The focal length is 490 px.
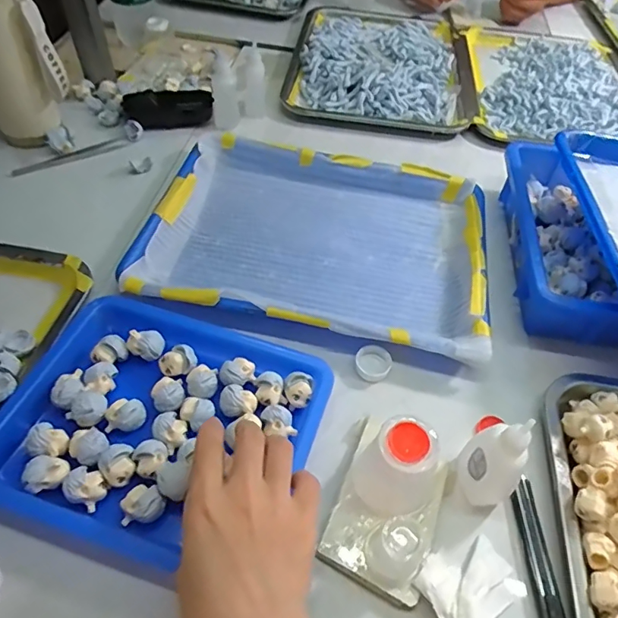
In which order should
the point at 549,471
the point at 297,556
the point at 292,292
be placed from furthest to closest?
the point at 292,292, the point at 549,471, the point at 297,556

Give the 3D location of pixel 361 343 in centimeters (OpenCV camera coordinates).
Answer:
(4.5, 3.0, 42.3)

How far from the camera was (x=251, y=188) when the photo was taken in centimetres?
55.5

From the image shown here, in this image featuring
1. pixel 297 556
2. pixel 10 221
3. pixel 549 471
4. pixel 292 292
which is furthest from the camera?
pixel 10 221

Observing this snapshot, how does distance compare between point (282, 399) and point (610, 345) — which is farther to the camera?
point (610, 345)

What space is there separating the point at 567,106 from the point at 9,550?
79.1 cm

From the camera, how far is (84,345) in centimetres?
39.7

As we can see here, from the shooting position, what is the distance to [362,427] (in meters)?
0.38

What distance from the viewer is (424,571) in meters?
0.31

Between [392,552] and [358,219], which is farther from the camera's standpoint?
[358,219]

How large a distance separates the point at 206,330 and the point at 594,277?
14.22 inches

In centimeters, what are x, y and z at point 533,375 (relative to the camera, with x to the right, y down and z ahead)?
(20.1, 5.9, 43.1)

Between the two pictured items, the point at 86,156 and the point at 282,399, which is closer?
the point at 282,399

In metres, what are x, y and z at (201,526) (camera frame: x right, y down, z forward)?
(-0.054, 0.110, 0.249)

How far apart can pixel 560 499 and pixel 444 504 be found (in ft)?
0.27

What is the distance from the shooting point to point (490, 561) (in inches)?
12.89

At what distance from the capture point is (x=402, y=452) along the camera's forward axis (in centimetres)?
30.6

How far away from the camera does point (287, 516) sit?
0.27m

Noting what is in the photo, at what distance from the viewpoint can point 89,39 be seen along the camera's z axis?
664 millimetres

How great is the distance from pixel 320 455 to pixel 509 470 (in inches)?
5.38

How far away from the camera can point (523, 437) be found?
0.994 feet

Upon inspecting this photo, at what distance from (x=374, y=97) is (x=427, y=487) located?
52.1 cm

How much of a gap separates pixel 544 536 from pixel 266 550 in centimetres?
21.0
